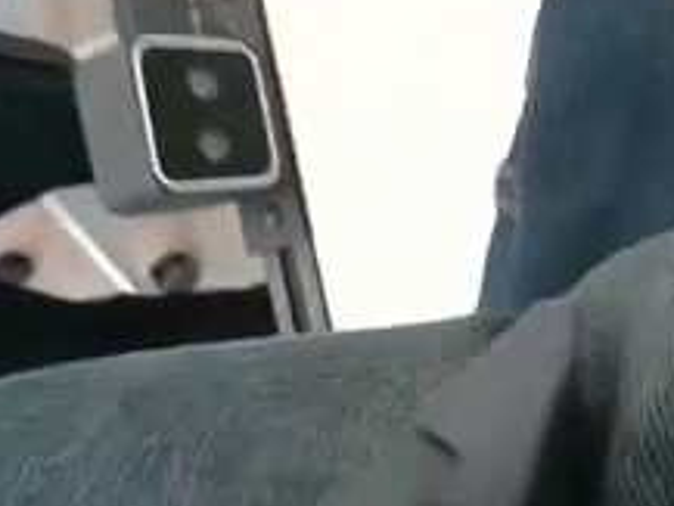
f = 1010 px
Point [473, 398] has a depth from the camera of eight centimetres.
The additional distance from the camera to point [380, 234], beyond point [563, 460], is twenty-three centimetres.
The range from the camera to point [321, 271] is thirty-three centimetres.
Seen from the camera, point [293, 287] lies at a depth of thirty-three centimetres.
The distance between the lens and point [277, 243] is thirty-three centimetres.
